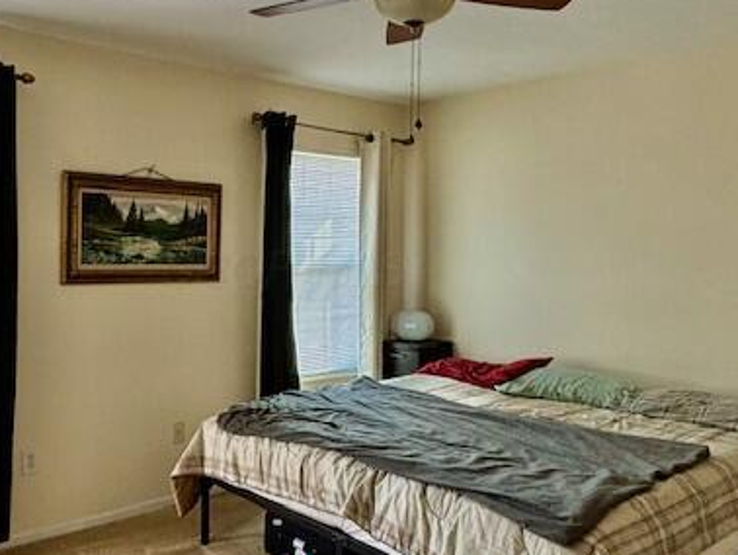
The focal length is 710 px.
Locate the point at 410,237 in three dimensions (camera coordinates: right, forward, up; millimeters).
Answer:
(297, 5352, 300)

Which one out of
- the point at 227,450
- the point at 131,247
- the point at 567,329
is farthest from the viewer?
the point at 567,329

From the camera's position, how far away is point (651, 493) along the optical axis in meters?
2.51

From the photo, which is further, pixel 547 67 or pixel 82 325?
pixel 547 67

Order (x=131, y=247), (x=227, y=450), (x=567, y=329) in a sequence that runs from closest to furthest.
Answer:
(x=227, y=450), (x=131, y=247), (x=567, y=329)

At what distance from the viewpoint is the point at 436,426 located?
3.26 m

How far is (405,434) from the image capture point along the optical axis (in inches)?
122

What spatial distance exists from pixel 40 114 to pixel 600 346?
3.43 m

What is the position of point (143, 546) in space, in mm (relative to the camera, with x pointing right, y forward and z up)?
(-1111, 3392, -1320)

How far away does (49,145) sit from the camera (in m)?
3.44

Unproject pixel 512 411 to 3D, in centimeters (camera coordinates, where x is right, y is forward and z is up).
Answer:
(71, 372, -68)

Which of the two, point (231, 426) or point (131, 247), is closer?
point (231, 426)

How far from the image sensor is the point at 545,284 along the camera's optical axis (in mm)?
4684

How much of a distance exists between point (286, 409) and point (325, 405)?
22 centimetres

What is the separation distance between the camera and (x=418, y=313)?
511 centimetres

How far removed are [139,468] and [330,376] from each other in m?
1.51

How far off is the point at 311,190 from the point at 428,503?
2.73 metres

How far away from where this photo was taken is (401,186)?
5.36 m

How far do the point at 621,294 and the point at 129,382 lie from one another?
2876 mm

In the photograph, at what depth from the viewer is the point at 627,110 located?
429cm

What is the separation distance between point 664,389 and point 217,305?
8.21 ft

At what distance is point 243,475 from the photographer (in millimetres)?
3106

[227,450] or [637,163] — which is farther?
[637,163]
